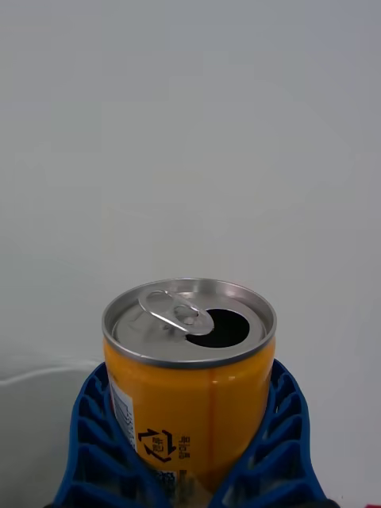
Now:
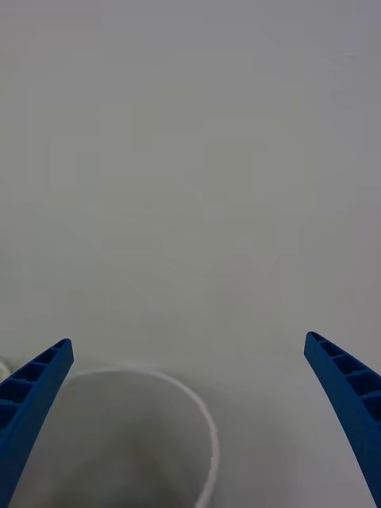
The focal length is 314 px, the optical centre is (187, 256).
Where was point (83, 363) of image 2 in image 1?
[38, 371]
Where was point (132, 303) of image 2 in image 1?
[94, 311]
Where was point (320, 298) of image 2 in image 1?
[297, 312]
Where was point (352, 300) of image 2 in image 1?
[330, 315]
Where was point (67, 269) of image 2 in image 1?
[15, 272]
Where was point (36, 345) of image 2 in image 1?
out of view
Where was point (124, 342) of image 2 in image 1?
[84, 350]
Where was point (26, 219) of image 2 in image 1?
out of view
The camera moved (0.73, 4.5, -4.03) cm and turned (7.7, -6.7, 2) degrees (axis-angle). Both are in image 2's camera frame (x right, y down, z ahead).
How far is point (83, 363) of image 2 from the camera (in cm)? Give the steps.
In image 1: (38, 371)
Lens distortion: small
Corrected for the turn = (38, 371) rotated by (-7.7, 6.7, -2) degrees = (78, 419)
Shift in y = 419 - 363 = 56 px
Pixels from centre = 419 - 256 = 163 px
Depth = (focal length · move down - pixels from centre · move ahead) / shift = (314 · 4.5 - 163 · (-4.03)) / 56 = (1413 - (-656.89)) / 56 = 2069.89 / 56 = 37.0 cm
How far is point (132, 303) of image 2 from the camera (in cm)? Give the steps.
In image 1: (94, 311)
Lens distortion: small
Corrected for the turn = (94, 311) rotated by (-7.7, 6.7, -2) degrees = (133, 356)
Shift in y = 356 - 303 = 53 px
Pixels from centre = 356 - 256 = 100 px
Depth = (focal length · move down - pixels from centre · move ahead) / shift = (314 · 4.5 - 100 · (-4.03)) / 53 = (1413 - (-403)) / 53 = 1816 / 53 = 34.3 cm
